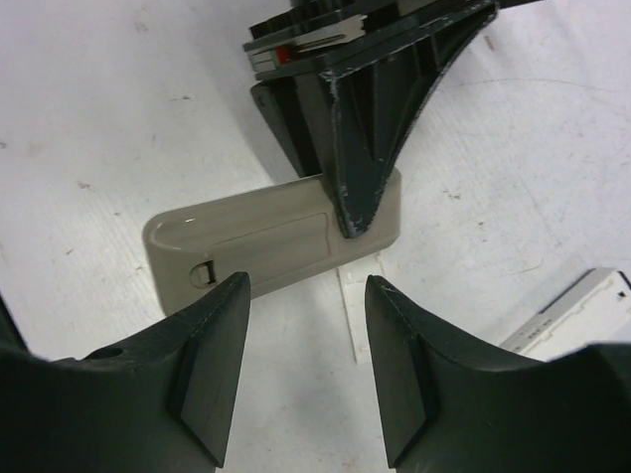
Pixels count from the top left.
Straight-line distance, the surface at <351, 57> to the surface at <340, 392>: 18 cm.
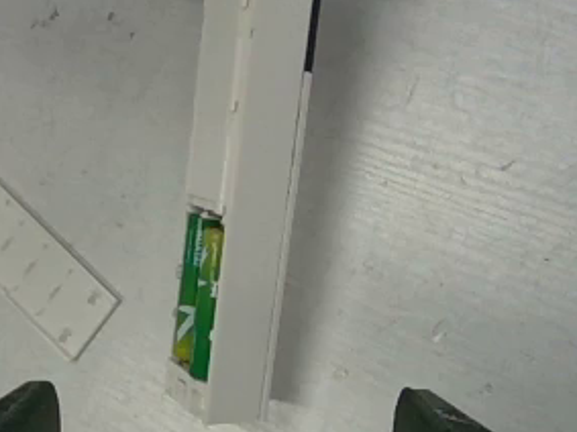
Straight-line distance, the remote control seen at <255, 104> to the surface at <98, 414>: 12 cm.
